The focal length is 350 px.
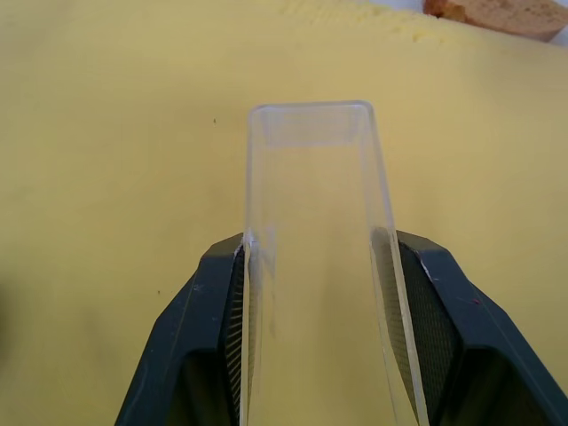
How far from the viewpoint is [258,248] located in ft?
0.303

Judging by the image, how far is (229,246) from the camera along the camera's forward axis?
0.083 meters

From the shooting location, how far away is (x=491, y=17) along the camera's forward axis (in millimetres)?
279

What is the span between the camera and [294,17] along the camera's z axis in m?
0.255

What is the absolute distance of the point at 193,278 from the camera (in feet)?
0.233

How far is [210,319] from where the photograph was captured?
6.3cm

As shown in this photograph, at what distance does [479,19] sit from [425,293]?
11.65 inches

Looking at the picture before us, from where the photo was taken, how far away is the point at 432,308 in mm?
67

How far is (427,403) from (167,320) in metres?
0.053

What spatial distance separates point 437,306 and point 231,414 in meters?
0.044

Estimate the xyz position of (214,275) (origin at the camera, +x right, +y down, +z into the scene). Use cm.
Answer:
(-1.4, 1.4, 7.1)

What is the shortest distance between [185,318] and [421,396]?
0.049 meters

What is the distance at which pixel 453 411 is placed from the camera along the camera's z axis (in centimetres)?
6.4

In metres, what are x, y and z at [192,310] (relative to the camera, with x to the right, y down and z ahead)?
(-0.017, 0.019, 0.065)

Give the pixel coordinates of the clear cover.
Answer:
(312, 257)
